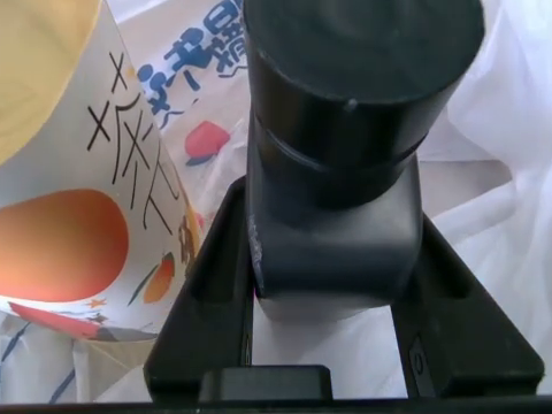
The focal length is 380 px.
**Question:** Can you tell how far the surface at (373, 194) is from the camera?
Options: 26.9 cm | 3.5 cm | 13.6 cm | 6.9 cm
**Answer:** 6.9 cm

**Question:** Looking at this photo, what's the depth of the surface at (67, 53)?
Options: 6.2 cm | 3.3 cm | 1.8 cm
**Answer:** 6.2 cm

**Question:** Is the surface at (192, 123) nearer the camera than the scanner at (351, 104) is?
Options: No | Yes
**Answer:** No

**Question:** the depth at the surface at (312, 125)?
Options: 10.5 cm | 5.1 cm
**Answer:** 5.1 cm

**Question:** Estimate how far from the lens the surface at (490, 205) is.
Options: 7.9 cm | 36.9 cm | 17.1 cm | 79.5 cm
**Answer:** 17.1 cm

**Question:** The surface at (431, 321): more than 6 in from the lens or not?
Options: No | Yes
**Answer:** No

